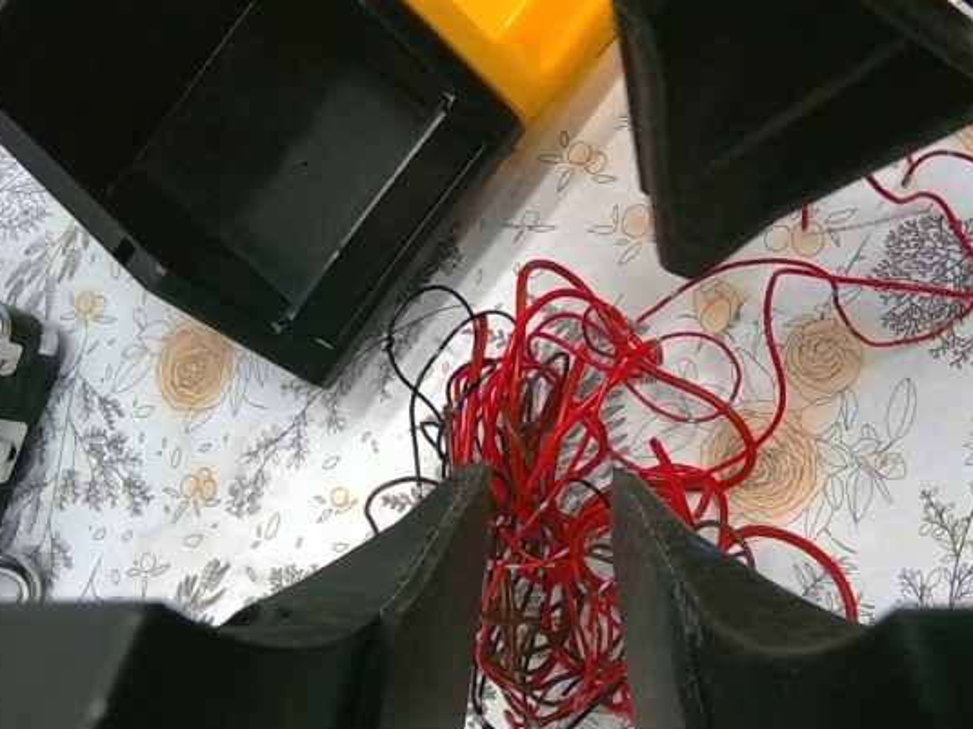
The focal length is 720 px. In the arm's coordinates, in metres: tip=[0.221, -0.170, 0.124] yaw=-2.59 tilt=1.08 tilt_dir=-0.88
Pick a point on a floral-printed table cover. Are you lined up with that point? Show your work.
Floral-printed table cover: at (972, 466)
Spot straight below the gripper: (626, 503)
Error right in the picture ≈ 0.111 m
Error up in the picture ≈ 0.010 m
Picture right, in the arm's axes = (cos(yaw), sin(yaw)) = (cos(-2.59), sin(-2.59)) = (-0.852, -0.524)
Picture up, in the arm's axes = (-sin(yaw), cos(yaw)) = (0.524, -0.852)
Move = error right · picture right + error up · picture up = 0.111 · (-0.852, -0.524) + 0.010 · (0.524, -0.852) = (-0.089, -0.067) m
New position = tip + move = (0.221, -0.170) + (-0.089, -0.067) = (0.132, -0.237) m
Length of the move = √((-0.089)² + (-0.067)²) = 0.111 m
Lined up (within 0.02 m)? 0.111 ≥ 0.02, so no
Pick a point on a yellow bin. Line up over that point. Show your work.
Yellow bin: at (526, 20)
Spot straight below the gripper: (626, 503)
Error right in the picture ≈ -0.023 m
Error up in the picture ≈ 0.157 m
Picture right, in the arm's axes = (cos(yaw), sin(yaw)) = (cos(-2.59), sin(-2.59)) = (-0.852, -0.524)
Picture up, in the arm's axes = (-sin(yaw), cos(yaw)) = (0.524, -0.852)
Move = error right · picture right + error up · picture up = -0.023 · (-0.852, -0.524) + 0.157 · (0.524, -0.852) = (0.102, -0.122) m
New position = tip + move = (0.221, -0.170) + (0.102, -0.122) = (0.323, -0.292) m
Length of the move = √(0.102² + (-0.122)²) = 0.159 m
Lined up before moving (within 0.02 m)? 0.159 ≥ 0.02, so no
